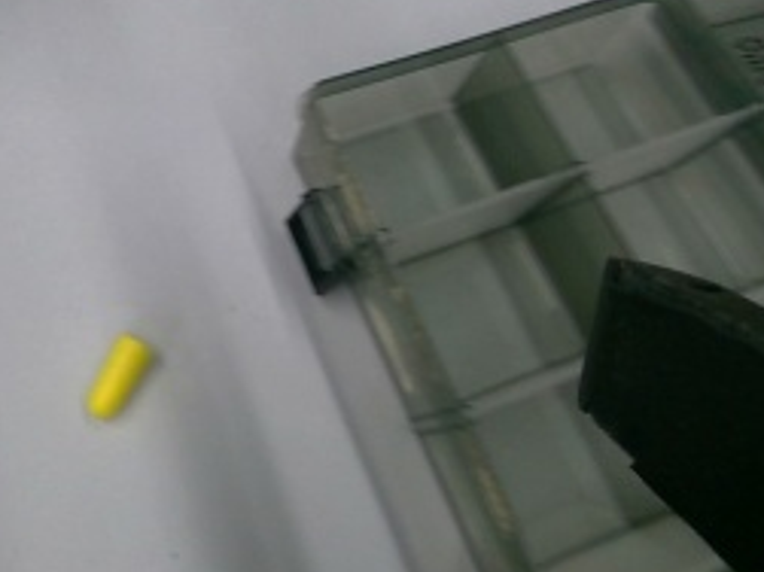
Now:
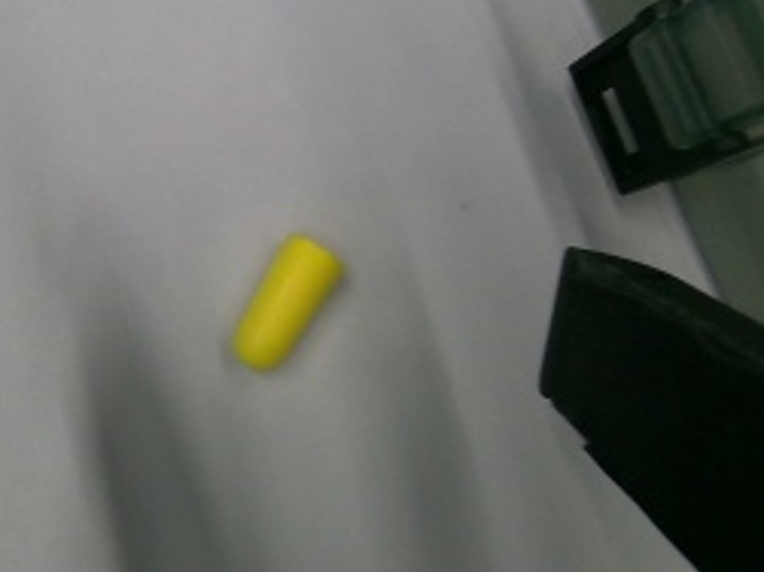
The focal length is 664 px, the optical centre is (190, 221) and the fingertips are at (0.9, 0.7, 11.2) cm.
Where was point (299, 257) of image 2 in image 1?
[126, 347]
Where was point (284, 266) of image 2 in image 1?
[116, 353]
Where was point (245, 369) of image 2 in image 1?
[95, 419]
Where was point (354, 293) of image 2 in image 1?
[165, 369]
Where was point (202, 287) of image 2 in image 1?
[64, 368]
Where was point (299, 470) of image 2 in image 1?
[133, 484]
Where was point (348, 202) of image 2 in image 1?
[158, 310]
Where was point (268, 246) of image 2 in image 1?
[106, 340]
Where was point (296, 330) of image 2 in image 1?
[126, 393]
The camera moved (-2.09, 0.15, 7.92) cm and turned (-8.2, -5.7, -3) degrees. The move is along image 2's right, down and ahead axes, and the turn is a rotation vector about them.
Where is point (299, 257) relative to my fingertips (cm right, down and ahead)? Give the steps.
Match in image 1: (126, 347)
Lens distortion: small
Corrected for the turn = (126, 347) rotated by (8.2, 5.7, 3) degrees = (189, 248)
Parallax in x = 189 - 299 = -110 px
Pixels from centre = 189 - 190 = -1 px
Depth = (focal length * move right - pixels from centre * move ahead) / parallax = (664 * (-2.09) - (-1) * 7.92) / (-110) = (-1387.76 - (-7.92)) / (-110) = -1379.84 / (-110) = 12.5 cm
Right of the camera = (x - centre x) * depth / focal length = (299 - 190) * 12.5 / 664 = 2.1 cm
Down from the camera = (y - centre y) * depth / focal length = (257 - 221) * 12.5 / 664 = 0.7 cm
From the fingertips = (right, down, depth) - fingertips = (2.1, 0.7, 12.5) - (0.9, 0.7, 11.2) = (1.2, 0.0, 1.3) cm
Would the fingertips close on that exact spot? maybe
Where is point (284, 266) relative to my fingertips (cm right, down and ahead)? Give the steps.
Match in image 1: (116, 353)
Lens distortion: small
Corrected for the turn = (116, 353) rotated by (8.2, 5.7, 3) degrees = (179, 254)
Parallax in x = 179 - 284 = -105 px
Pixels from centre = 179 - 190 = -11 px
Depth = (focal length * move right - pixels from centre * move ahead) / parallax = (664 * (-2.09) - (-11) * 7.92) / (-105) = (-1387.76 - (-87.12)) / (-105) = -1300.64 / (-105) = 12.4 cm
Right of the camera = (x - centre x) * depth / focal length = (284 - 190) * 12.4 / 664 = 1.8 cm
Down from the camera = (y - centre y) * depth / focal length = (266 - 221) * 12.4 / 664 = 0.8 cm
From the fingertips = (right, down, depth) - fingertips = (1.8, 0.8, 12.4) - (0.9, 0.7, 11.2) = (0.9, 0.1, 1.2) cm
Would the fingertips close on that exact spot? maybe
